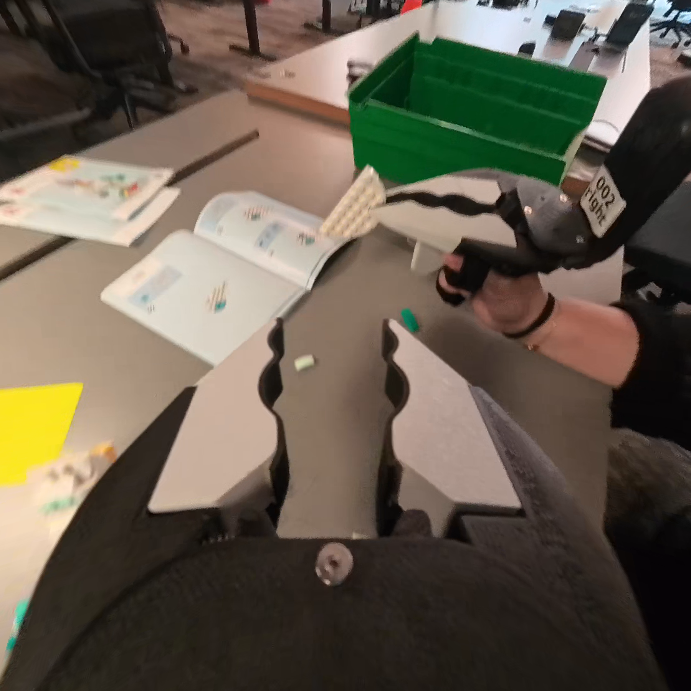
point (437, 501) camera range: 2.5 in.
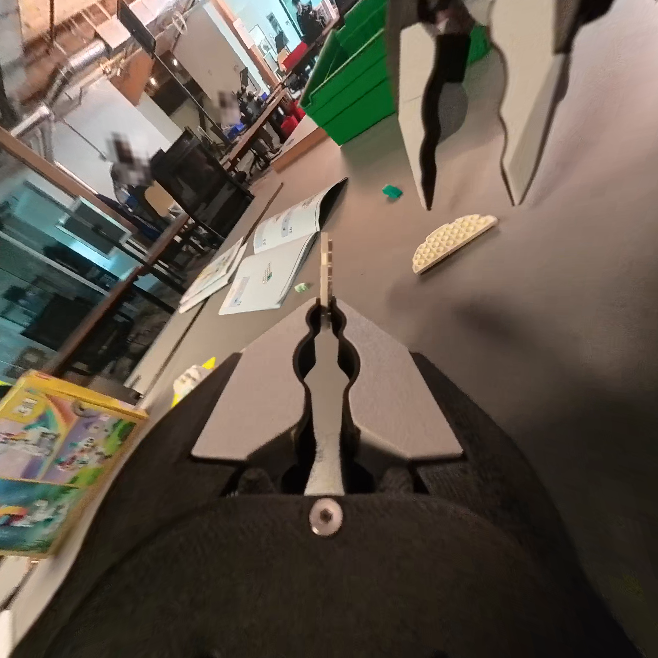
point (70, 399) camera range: 13.5 in.
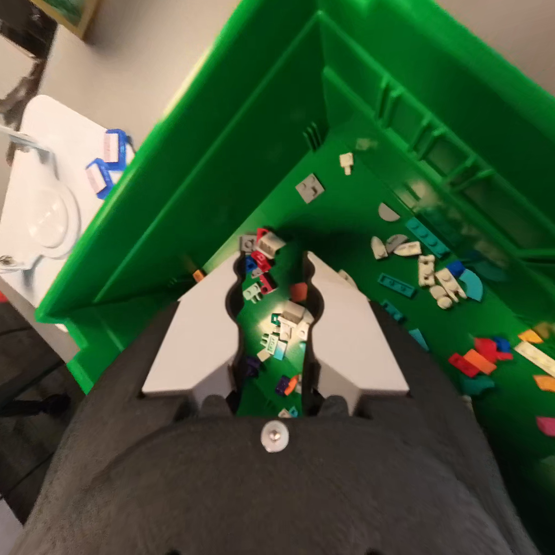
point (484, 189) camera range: 3.7 in.
